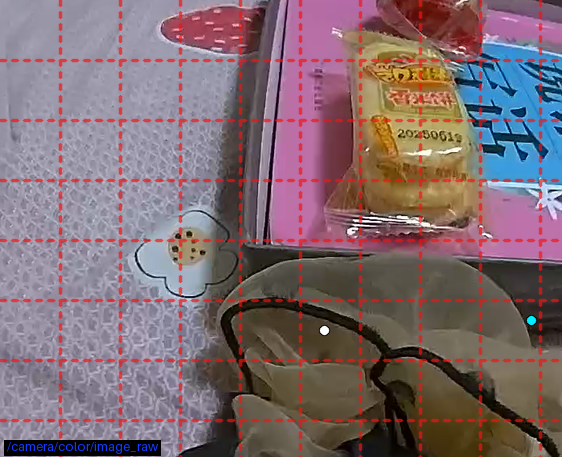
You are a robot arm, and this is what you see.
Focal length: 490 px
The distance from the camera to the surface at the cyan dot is 13.1 centimetres.
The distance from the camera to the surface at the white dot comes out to 10.5 centimetres.
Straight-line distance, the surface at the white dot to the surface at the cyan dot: 7.0 centimetres.
